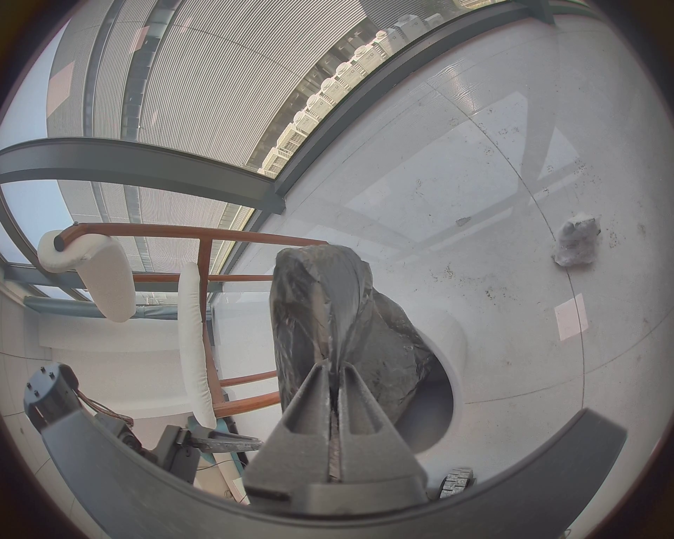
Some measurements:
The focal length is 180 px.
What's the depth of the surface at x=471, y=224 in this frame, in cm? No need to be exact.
33
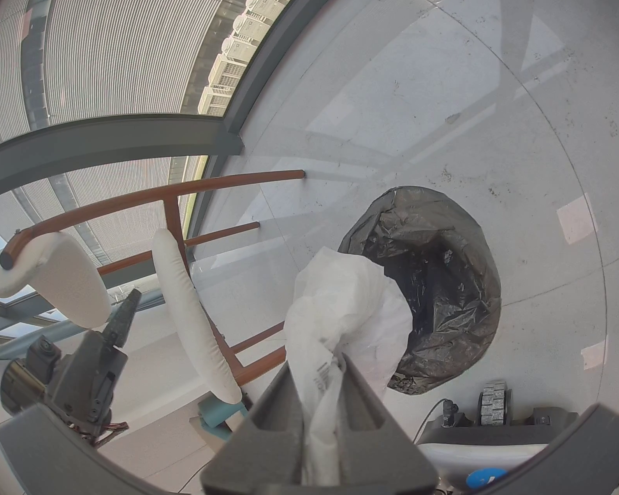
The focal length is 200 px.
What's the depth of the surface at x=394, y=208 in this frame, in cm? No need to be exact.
21
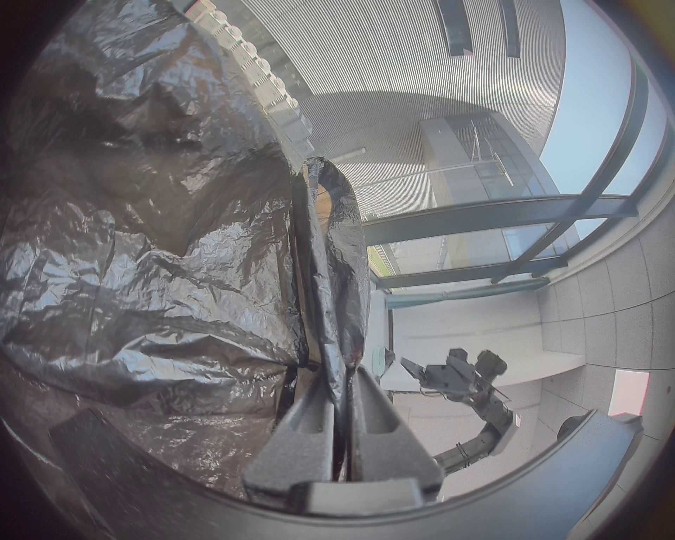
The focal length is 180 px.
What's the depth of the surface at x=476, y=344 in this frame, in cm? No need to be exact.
236
